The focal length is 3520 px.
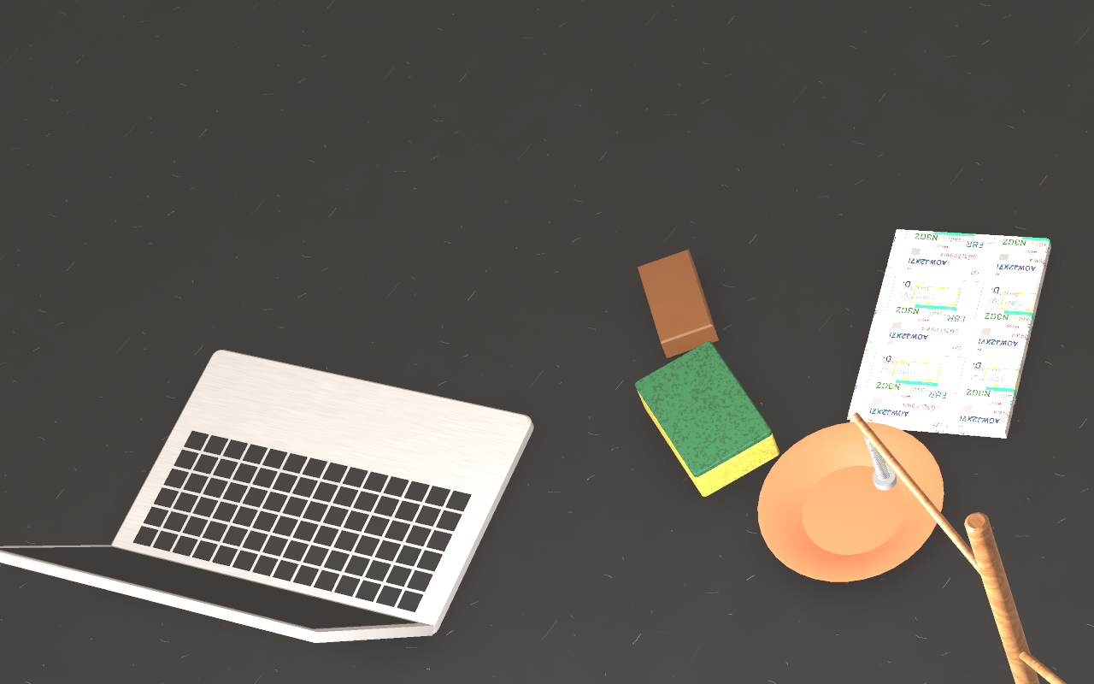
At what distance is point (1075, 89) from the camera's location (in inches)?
113.23

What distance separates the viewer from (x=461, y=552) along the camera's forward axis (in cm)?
275.8

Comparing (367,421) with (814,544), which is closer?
(814,544)

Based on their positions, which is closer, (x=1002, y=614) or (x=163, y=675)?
(x=1002, y=614)

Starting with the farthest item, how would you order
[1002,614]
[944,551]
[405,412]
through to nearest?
[405,412]
[944,551]
[1002,614]

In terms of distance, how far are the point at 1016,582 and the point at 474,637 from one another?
0.421 meters

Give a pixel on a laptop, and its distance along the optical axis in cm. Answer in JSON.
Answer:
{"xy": [306, 504], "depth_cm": 282.6}

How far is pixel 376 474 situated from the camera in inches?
111.14

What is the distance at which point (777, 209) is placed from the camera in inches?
113.64

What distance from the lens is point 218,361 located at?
9.634 feet

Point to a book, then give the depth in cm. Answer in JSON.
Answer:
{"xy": [950, 333], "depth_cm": 275.7}

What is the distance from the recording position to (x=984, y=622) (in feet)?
8.565

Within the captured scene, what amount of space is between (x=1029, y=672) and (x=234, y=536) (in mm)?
788

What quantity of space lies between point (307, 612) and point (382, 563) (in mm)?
129

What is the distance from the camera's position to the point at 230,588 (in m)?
2.714

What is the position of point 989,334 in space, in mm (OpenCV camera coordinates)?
(346, -6, 2746)

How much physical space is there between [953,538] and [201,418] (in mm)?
880

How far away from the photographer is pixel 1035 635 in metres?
2.592

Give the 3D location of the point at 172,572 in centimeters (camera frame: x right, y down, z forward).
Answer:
(-29.3, 18.0, 274.8)
